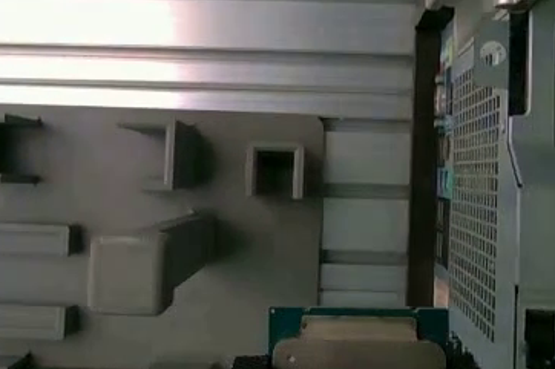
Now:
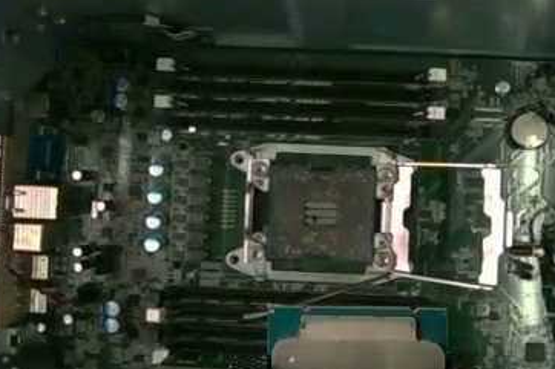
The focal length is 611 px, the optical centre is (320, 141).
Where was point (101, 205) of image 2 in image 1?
hidden
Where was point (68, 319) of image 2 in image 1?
hidden
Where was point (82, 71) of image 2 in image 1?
hidden
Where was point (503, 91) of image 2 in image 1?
out of view
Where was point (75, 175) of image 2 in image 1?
hidden
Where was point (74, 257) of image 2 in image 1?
hidden
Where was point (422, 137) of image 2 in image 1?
out of view
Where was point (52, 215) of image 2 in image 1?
hidden
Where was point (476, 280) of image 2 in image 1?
out of view
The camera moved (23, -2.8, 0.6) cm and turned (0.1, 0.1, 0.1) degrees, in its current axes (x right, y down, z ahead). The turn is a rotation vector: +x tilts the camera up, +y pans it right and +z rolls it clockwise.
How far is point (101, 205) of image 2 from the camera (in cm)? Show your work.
Same point in image 1: hidden, so can't triangulate
Estimated depth ≈ 33.7 cm
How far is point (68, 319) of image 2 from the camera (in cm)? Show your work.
Same point in image 1: hidden, so can't triangulate
Estimated depth ≈ 32.6 cm
